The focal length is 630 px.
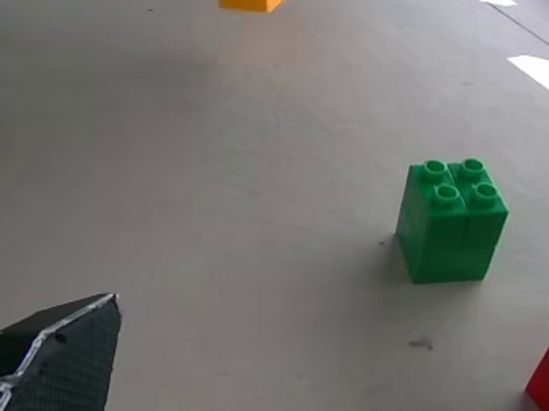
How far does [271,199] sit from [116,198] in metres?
0.069

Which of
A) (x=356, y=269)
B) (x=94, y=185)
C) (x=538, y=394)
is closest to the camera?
(x=538, y=394)

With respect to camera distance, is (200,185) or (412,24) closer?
(200,185)

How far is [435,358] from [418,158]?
11.9cm

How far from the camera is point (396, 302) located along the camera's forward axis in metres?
0.238

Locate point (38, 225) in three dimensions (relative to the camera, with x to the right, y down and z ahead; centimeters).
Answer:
(-10.1, 0.9, 26.7)

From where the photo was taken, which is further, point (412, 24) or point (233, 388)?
point (412, 24)

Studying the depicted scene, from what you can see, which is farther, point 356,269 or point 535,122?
point 535,122

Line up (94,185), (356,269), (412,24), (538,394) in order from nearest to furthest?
(538,394) < (356,269) < (94,185) < (412,24)

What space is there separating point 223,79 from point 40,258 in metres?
0.156

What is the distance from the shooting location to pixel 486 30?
1.367 ft

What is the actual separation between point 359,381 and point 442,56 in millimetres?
248

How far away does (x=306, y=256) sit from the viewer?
256mm

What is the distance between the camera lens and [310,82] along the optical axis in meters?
0.360

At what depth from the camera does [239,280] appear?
24.6 centimetres

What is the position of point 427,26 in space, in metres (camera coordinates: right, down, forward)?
(0.103, -0.120, 0.421)

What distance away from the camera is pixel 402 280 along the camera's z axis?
0.811 ft

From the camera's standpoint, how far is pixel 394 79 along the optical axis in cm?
36.6

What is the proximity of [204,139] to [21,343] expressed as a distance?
0.815 feet

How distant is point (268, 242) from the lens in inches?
10.34

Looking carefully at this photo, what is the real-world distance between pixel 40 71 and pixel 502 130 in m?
0.260

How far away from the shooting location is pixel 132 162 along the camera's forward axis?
0.302 metres

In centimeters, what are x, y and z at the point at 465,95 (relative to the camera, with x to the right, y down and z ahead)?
(10.8, -6.2, 35.4)
